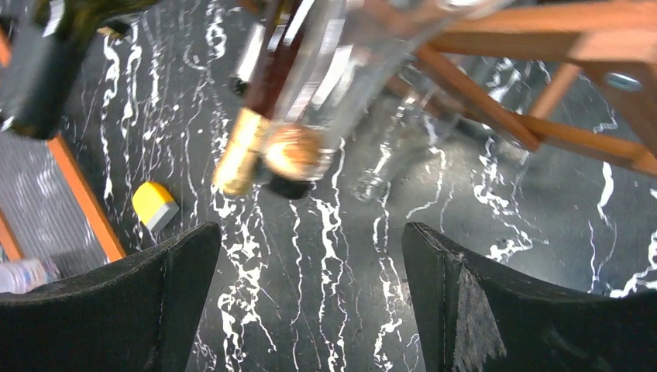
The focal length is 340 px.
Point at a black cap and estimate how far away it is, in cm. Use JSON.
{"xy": [290, 189], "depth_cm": 14.4}
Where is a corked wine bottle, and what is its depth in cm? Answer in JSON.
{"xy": [290, 18], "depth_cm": 20.8}
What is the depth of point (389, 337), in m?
0.341
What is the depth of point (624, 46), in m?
0.087
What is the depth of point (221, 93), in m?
0.400
